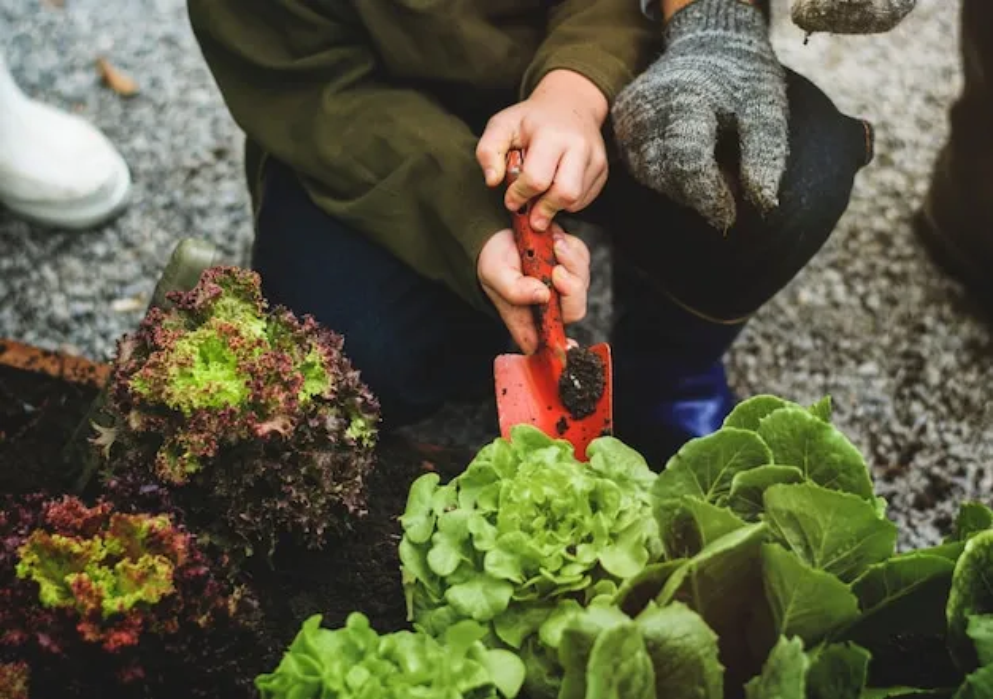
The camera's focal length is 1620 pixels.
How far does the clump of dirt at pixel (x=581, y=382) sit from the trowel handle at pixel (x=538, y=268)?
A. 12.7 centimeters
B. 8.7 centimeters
B
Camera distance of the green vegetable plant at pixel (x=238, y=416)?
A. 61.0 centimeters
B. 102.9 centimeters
B
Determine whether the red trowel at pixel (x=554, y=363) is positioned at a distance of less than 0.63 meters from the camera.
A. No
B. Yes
A
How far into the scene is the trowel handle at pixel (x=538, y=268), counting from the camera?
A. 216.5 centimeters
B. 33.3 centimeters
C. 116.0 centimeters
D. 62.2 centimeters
C
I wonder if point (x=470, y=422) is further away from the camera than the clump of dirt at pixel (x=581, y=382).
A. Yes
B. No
A
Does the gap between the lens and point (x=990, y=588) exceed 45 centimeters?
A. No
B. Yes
B
